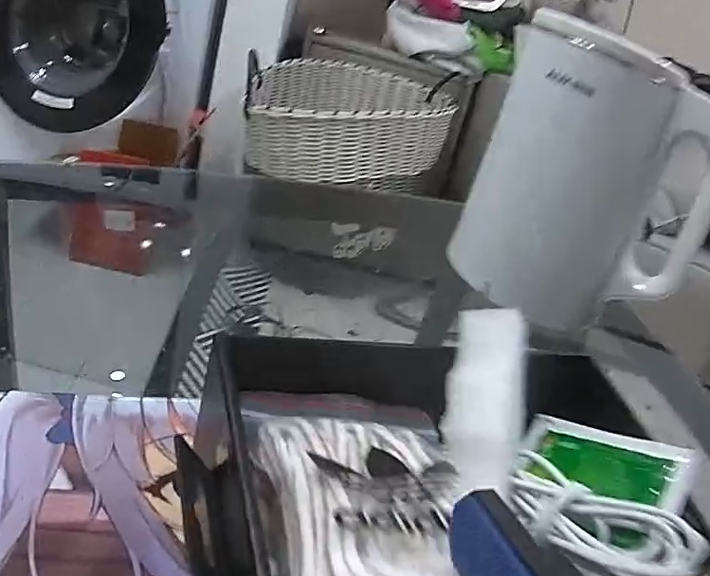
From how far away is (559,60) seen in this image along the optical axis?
0.375 meters

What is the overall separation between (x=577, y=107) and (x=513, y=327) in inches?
9.35

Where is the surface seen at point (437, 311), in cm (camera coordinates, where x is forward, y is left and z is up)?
(42.4, -6.1, -1.6)

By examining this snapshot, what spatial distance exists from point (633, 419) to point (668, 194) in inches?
49.85

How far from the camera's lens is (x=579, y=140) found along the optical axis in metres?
0.386

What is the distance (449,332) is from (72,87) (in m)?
1.089

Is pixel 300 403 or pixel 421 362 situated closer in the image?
pixel 300 403

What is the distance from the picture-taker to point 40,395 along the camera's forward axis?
0.232 meters

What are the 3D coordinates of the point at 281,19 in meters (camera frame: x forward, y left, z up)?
(1.173, 0.136, 0.588)

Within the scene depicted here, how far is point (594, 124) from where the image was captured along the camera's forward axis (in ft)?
1.235

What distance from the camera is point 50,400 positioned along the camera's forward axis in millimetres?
232

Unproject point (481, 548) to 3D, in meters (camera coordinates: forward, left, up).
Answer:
(0.104, -0.027, -0.049)

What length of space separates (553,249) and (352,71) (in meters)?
1.036

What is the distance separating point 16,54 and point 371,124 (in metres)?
0.812

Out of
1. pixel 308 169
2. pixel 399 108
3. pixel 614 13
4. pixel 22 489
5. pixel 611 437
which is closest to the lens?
pixel 22 489

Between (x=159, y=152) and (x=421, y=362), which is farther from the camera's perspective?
(x=159, y=152)

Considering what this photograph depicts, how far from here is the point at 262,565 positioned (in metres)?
0.120

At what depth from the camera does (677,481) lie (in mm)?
196

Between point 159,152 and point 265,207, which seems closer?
point 265,207

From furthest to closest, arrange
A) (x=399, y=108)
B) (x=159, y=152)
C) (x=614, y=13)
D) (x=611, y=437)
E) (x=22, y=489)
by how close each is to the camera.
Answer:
(x=614, y=13) → (x=399, y=108) → (x=159, y=152) → (x=611, y=437) → (x=22, y=489)

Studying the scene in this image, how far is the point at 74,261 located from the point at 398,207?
321mm

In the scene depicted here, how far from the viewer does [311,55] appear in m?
1.385

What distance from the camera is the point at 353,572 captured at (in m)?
0.114
